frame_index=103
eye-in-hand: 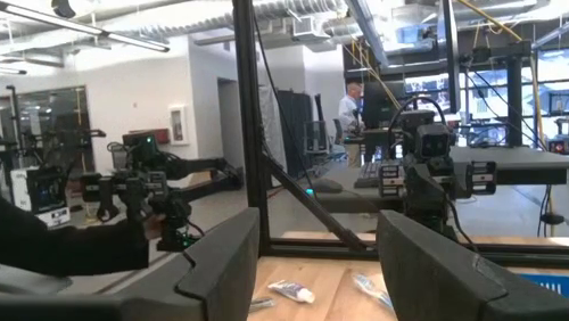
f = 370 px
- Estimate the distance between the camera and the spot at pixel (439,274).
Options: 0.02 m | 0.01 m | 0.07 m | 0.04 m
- 0.07 m
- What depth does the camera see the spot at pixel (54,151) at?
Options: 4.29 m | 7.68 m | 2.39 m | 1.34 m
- 4.29 m
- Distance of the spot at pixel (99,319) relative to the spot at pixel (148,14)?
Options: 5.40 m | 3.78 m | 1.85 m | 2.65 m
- 5.40 m
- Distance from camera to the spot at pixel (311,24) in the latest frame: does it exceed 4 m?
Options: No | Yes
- Yes
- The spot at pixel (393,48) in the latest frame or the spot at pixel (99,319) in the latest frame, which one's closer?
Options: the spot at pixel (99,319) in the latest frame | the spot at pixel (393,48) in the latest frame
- the spot at pixel (99,319) in the latest frame
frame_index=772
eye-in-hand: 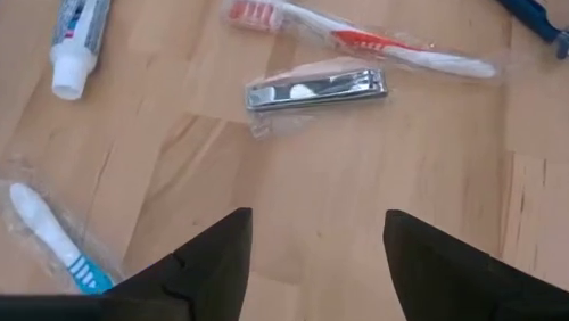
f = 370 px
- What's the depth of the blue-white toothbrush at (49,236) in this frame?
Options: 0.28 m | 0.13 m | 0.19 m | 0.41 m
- 0.19 m
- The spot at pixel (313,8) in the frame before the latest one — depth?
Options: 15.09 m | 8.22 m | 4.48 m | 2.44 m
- 4.48 m
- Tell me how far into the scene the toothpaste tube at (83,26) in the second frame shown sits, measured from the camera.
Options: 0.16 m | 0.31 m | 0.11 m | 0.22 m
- 0.22 m
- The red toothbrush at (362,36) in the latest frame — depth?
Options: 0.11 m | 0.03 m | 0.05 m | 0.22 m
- 0.22 m
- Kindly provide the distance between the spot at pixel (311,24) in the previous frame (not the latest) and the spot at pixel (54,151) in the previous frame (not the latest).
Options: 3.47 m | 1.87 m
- 3.47 m
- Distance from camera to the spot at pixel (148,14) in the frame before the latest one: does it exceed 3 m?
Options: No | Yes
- Yes
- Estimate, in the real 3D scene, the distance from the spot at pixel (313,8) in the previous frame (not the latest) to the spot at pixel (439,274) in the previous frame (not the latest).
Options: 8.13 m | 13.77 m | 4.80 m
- 4.80 m
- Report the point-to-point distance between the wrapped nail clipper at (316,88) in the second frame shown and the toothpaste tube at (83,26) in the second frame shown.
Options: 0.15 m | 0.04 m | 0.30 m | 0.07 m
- 0.15 m
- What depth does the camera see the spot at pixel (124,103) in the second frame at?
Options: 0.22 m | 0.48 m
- 0.22 m
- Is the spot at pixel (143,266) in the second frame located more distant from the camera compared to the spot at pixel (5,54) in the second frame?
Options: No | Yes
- No
